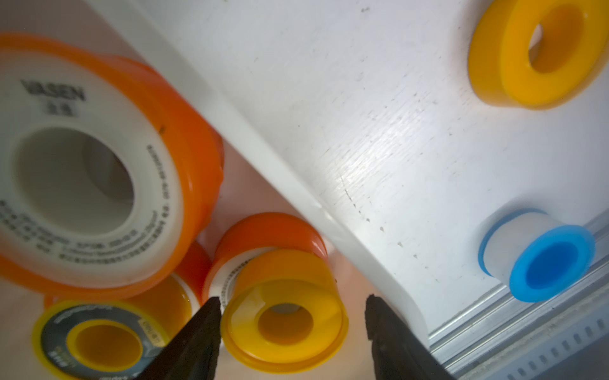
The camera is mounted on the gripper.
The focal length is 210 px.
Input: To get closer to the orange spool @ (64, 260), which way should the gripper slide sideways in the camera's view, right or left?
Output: left
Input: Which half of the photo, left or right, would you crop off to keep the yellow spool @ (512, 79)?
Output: left
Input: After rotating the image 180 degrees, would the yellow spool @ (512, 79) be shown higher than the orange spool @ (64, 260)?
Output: no
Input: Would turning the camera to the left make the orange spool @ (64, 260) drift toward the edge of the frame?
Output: no
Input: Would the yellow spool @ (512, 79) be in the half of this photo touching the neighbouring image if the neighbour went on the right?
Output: yes
